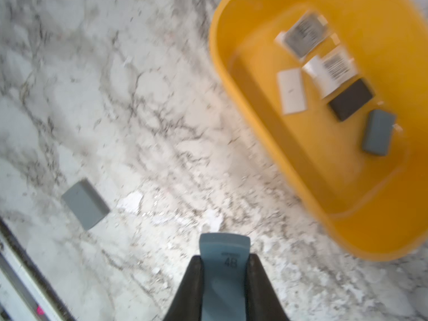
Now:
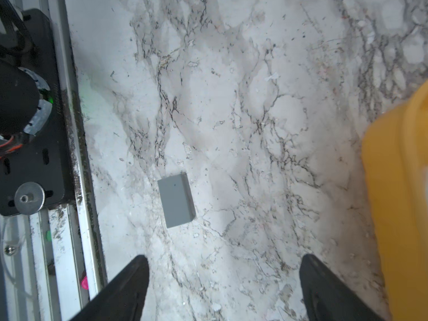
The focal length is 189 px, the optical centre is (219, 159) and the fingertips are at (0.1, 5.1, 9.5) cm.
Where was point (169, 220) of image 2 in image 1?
[85, 224]
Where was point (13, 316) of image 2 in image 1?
out of view
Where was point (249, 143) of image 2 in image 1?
[130, 128]
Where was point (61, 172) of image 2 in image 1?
out of view
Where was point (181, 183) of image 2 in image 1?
[82, 188]
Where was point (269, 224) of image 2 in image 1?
[172, 185]
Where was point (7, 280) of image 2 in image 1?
out of view
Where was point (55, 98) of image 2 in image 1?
out of view
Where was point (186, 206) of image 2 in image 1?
[94, 205]
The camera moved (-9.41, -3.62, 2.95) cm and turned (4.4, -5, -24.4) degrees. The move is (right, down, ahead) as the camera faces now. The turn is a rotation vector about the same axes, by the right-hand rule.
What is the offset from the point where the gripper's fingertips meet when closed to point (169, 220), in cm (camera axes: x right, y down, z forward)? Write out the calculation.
Same point in image 1: (85, 224)
Lens distortion: small
Without the rotation = (85, 224) rotated by (-4.4, 5, 24.4) degrees = (89, 180)
Parallax in x = 89 - 169 = -80 px
Pixels from centre = 89 - 219 = -130 px
Depth = (focal length · move right - pixels from centre · move ahead) / parallax = (189 · (-9.41) - (-130) · 2.95) / (-80) = (-1778.49 - (-383.5)) / (-80) = -1394.99 / (-80) = 17.4 cm
Right of the camera ≈ -4.6 cm
Down from the camera ≈ 5.3 cm
From the fingertips = (right, down, depth) - fingertips = (-4.6, 5.3, 17.4) - (0.1, 5.1, 9.5) = (-4.7, 0.2, 7.9) cm
If I closed now, would that point be between the fingertips? no
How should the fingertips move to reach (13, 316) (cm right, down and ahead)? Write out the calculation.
Same point in image 1: out of view, so can't triangulate
Estimated depth ≈ 17.9 cm
Right of the camera ≈ -19.6 cm
Down from the camera ≈ 13.9 cm
From the fingertips = (right, down, depth) - fingertips = (-19.6, 13.9, 17.9) - (0.1, 5.1, 9.5) = (-19.7, 8.8, 8.4) cm
If I closed now, would that point be between the fingertips? no
